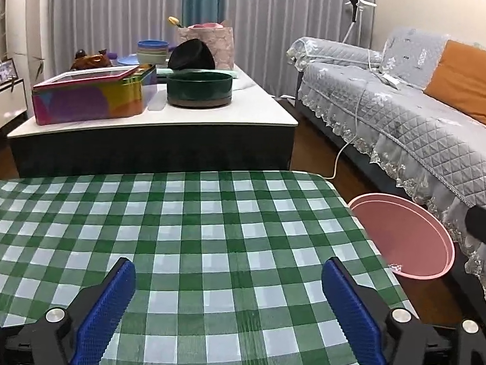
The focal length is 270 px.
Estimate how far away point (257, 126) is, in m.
0.476
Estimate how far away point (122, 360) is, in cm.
20.7
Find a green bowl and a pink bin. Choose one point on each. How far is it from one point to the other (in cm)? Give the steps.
Green bowl: at (189, 88), depth ≈ 50.6 cm
Pink bin: at (414, 243), depth ≈ 50.8 cm
Gap in the image plane ≈ 59.7 cm
Depth gap = 50.8 - 50.6 = 0.2 cm
Total distance = √(gap in the image plane² + depth gap²) = √(59.7² + 0.2²) = 59.7 cm
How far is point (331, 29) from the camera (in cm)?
203.1
